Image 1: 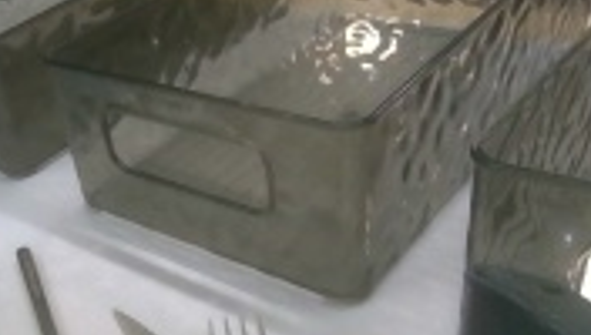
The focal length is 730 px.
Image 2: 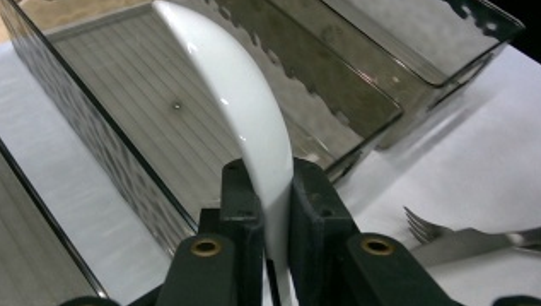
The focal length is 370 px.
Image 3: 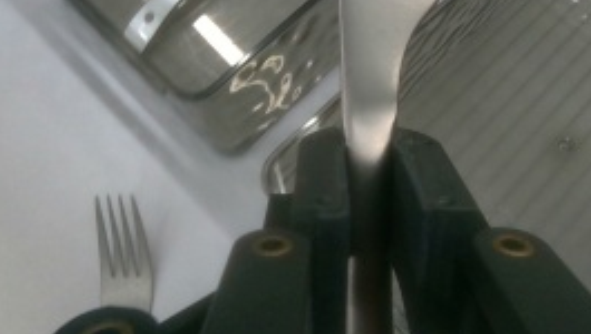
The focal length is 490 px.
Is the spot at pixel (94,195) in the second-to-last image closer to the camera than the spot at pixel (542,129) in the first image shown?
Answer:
Yes
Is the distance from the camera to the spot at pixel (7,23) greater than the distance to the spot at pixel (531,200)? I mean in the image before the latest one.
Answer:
No
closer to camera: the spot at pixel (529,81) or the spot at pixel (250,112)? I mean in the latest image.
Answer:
spot at pixel (250,112)
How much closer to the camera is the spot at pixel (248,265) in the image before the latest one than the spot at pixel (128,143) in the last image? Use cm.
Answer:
17.7
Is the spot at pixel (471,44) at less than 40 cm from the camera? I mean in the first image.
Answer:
Yes
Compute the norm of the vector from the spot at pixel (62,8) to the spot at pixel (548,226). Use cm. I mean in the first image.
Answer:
26.0
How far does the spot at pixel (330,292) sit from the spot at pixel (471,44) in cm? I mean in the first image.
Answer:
10.7
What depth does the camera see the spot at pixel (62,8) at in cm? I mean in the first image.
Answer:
36.7
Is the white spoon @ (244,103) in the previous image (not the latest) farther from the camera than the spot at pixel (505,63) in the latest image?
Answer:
No
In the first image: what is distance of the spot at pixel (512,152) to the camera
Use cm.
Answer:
24.7
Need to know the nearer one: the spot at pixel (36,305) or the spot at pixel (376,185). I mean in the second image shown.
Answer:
spot at pixel (36,305)
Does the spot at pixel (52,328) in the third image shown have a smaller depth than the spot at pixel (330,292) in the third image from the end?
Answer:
Yes
